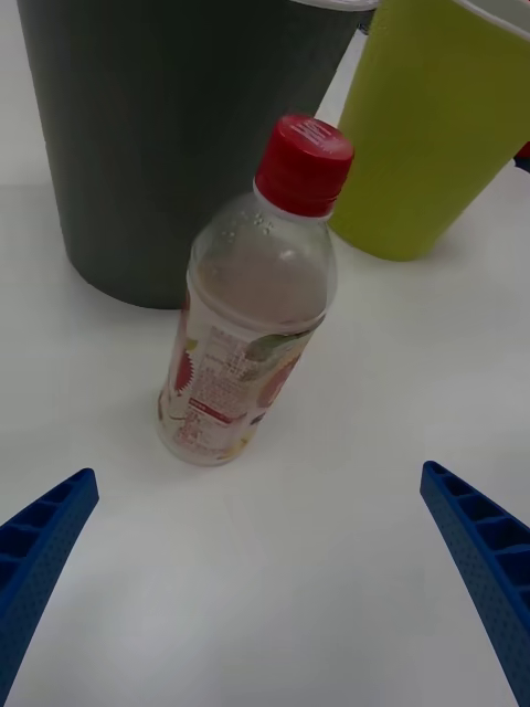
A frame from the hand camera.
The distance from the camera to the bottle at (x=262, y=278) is 169 mm.
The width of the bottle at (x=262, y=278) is 63 mm.
